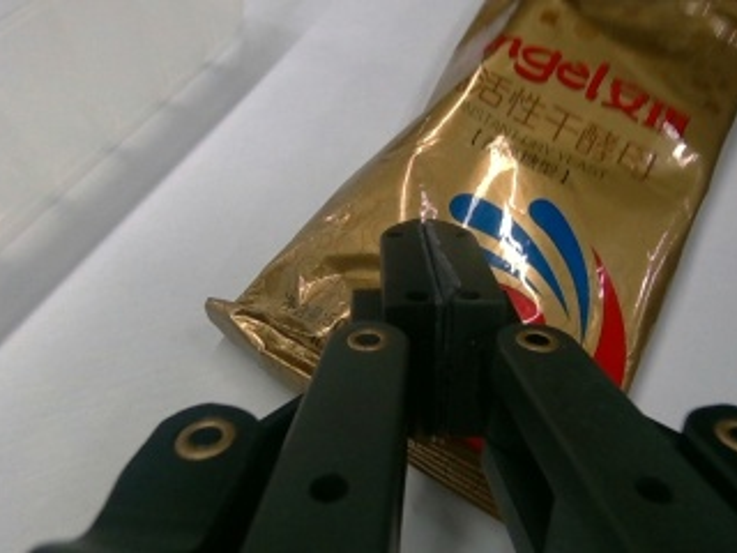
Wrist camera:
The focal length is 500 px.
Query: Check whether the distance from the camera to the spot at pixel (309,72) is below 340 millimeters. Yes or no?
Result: Yes.
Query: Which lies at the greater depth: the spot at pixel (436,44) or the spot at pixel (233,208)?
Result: spot at pixel (436,44)
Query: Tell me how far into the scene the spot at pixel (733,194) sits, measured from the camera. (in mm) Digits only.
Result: 151
